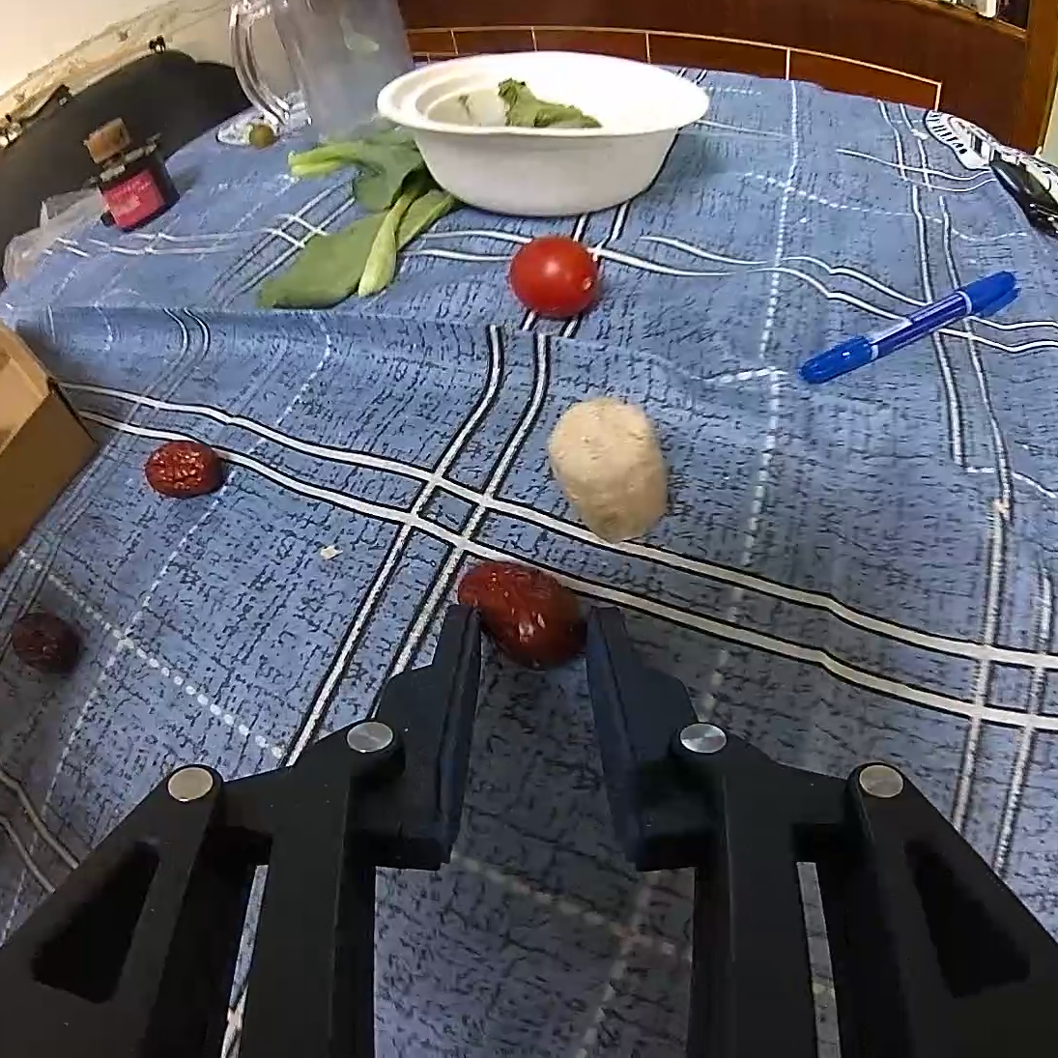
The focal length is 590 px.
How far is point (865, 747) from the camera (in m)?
0.106
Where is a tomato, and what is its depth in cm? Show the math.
Position in the image: (554, 274)
Edge pixels: (509, 276), (598, 276)
Apparent span = 598 - 509 = 89 px
Actual span ~ 3.1 cm
Distance from the camera = focal length * actual span / apparent span = 590 * 3.1 / 89 = 20.6 cm
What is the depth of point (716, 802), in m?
0.063
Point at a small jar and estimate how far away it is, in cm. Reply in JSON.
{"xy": [135, 183], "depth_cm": 34.3}
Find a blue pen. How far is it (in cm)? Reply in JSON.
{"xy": [994, 292], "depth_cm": 18.3}
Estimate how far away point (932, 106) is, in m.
0.504
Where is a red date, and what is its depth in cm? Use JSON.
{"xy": [532, 619], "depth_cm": 12.3}
